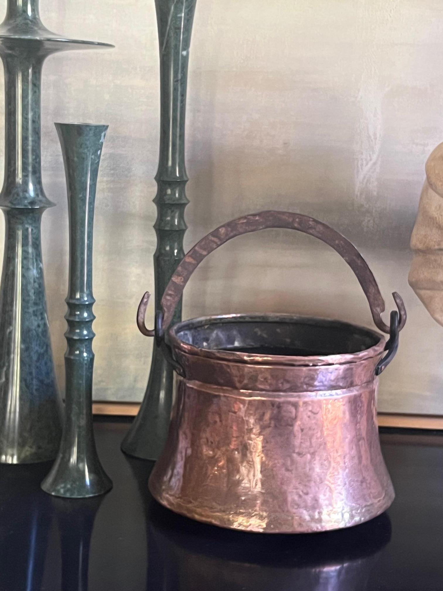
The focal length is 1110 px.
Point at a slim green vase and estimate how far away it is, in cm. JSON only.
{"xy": [80, 318], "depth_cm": 109.2}
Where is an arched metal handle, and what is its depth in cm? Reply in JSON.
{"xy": [262, 224], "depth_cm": 111.4}
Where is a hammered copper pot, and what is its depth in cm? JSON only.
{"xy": [274, 404], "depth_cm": 101.3}
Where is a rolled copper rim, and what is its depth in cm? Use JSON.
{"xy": [274, 358], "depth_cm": 100.4}
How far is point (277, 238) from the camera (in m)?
1.312
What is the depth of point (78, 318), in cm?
109.2
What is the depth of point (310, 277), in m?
1.315
